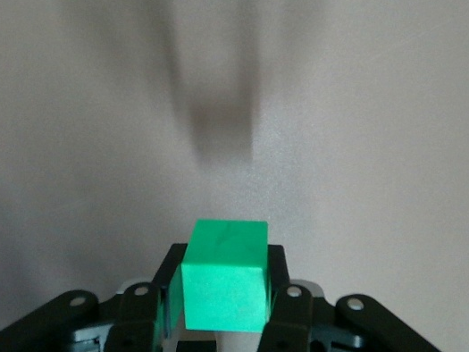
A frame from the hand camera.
Check whether the width of the green cube near (225, 274) is under 6.2 cm. Yes or no? yes
